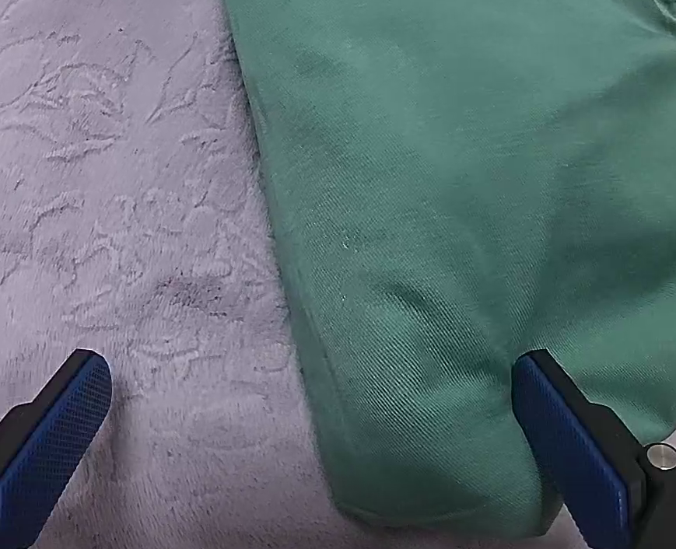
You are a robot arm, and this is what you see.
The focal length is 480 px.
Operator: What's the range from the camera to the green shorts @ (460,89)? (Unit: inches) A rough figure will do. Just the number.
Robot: 4
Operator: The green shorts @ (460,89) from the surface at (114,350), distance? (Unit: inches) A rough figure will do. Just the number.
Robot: 4
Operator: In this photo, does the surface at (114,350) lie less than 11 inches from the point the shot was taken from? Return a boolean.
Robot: True
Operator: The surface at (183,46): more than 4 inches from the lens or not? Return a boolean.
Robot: True
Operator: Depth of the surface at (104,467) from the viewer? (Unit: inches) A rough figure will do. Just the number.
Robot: 5
